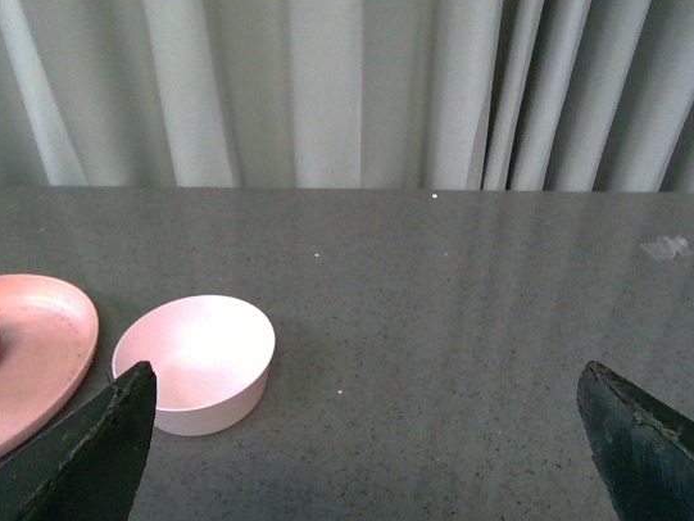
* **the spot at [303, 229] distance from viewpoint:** 62.8 centimetres
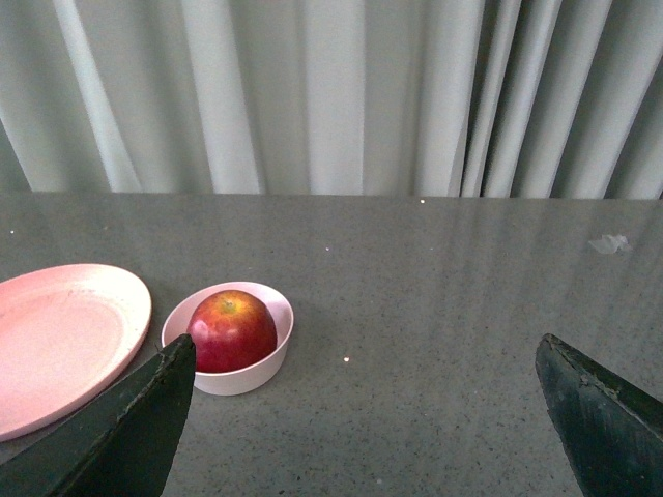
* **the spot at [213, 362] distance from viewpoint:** 35.2 centimetres
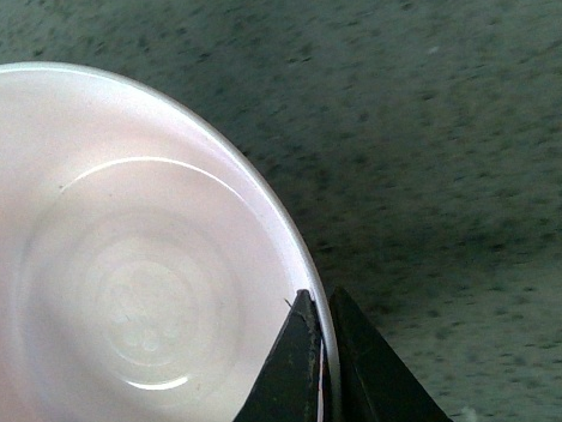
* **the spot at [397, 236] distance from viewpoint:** 14.1 centimetres
